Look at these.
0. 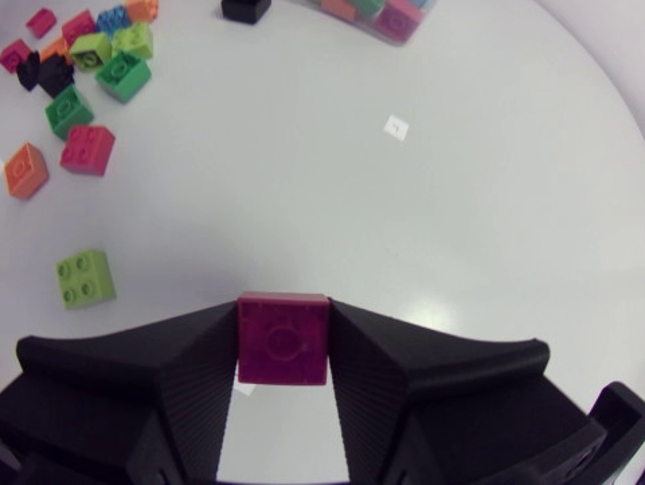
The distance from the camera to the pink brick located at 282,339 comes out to 0.095 m.
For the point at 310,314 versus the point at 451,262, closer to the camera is the point at 310,314.
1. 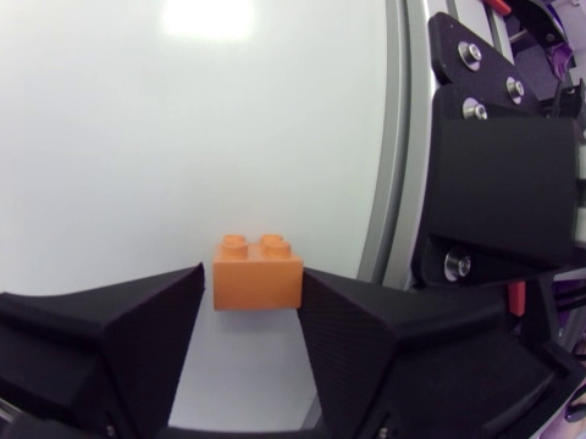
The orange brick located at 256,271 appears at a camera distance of 0.091 m.
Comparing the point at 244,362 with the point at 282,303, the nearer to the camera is the point at 282,303.
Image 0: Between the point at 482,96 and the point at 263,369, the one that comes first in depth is the point at 263,369.
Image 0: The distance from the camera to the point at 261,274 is 0.175 m.
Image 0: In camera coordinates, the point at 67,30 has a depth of 0.147 m.
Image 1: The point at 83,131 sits 0.099 m from the camera.
